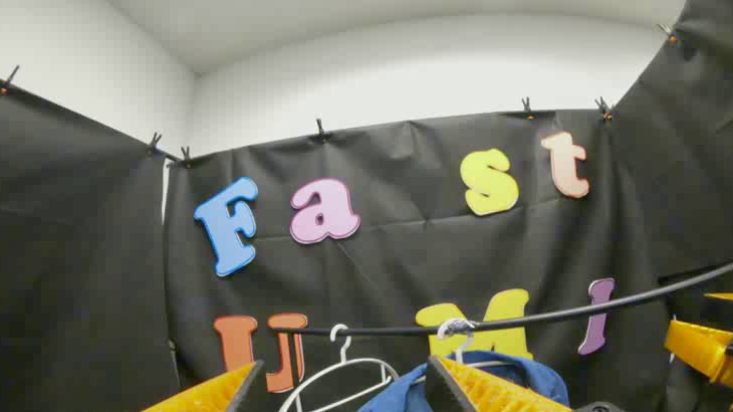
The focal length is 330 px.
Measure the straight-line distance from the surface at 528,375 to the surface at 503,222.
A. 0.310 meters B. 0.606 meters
B
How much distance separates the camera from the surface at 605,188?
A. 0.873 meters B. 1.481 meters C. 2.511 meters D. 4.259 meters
A
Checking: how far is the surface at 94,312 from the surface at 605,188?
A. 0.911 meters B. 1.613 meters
B
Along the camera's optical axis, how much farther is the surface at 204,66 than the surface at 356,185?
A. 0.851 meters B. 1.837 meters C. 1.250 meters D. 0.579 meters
C
